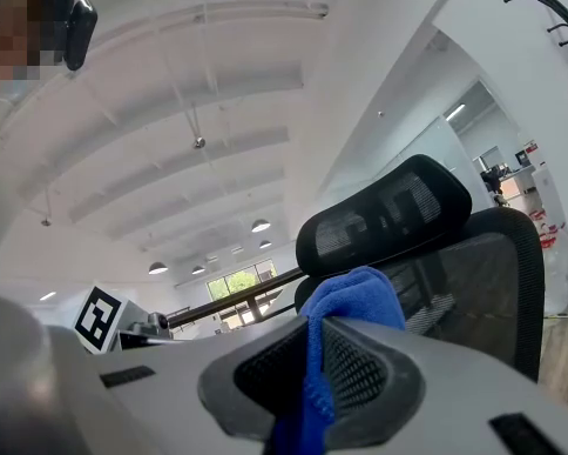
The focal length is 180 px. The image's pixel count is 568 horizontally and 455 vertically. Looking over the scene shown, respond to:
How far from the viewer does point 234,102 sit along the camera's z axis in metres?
2.555

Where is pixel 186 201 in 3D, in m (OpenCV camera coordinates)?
(-2.553, -0.662, 4.441)

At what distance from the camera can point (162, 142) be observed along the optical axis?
281.2 cm

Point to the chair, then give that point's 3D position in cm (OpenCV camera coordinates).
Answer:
[451,248], at (27.7, 3.6, 21.8)

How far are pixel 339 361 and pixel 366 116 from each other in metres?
2.174

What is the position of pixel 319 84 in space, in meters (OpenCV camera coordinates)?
(0.419, -1.976, 2.030)

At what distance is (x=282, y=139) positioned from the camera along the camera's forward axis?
3695mm

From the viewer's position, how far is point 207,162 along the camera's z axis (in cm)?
359.0

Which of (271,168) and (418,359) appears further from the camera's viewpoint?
(271,168)

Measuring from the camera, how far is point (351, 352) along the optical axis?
71mm

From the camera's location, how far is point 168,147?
117.06 inches

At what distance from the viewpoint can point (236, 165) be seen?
4018mm

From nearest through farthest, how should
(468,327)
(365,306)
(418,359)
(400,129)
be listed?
(418,359) < (365,306) < (468,327) < (400,129)

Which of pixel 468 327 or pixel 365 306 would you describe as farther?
pixel 468 327

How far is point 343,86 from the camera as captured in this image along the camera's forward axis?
1.644 meters

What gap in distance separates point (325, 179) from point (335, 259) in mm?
2847

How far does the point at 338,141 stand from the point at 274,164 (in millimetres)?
2507

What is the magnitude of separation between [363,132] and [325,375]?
2407 millimetres

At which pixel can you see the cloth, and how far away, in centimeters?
[363, 296], 10.1 centimeters
